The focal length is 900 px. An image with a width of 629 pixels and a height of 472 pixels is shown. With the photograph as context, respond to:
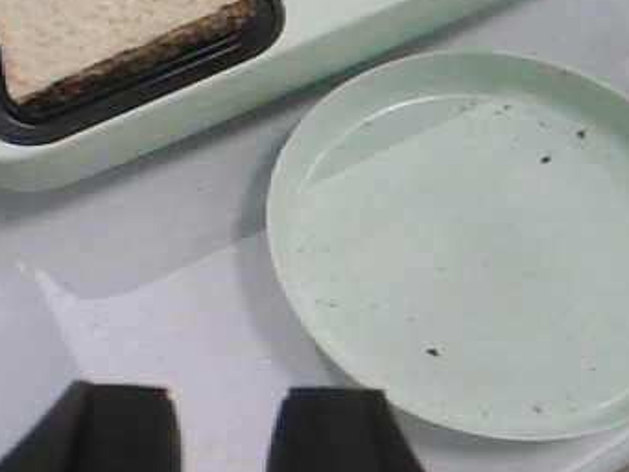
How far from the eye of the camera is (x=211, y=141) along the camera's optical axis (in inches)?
16.54

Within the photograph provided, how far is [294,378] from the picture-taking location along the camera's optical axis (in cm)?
36.5

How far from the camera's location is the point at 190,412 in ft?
1.166

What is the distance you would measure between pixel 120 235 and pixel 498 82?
7.46 inches

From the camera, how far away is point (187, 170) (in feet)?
1.349

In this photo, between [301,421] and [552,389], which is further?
[552,389]

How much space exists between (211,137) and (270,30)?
66 millimetres

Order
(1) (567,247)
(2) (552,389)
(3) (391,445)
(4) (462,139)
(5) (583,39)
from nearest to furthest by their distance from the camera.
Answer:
1. (3) (391,445)
2. (2) (552,389)
3. (1) (567,247)
4. (4) (462,139)
5. (5) (583,39)

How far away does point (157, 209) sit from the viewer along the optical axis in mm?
400

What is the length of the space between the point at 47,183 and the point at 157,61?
0.222ft

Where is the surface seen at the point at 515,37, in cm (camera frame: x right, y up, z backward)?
(9.9, 9.8, -46.2)

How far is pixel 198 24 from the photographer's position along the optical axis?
1.193 ft

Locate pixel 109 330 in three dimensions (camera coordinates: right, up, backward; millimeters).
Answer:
(-85, -40, -370)

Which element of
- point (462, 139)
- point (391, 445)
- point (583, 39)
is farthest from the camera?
point (583, 39)

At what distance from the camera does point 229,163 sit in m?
0.415

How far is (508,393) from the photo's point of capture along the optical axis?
361 mm

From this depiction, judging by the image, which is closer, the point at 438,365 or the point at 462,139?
the point at 438,365

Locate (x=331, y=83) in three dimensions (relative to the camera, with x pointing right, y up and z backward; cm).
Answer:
(0.8, 7.3, -44.0)

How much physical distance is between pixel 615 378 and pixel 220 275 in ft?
0.532

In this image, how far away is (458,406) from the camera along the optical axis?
1.170ft

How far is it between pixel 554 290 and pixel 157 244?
16.8cm

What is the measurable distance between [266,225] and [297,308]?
0.123 ft
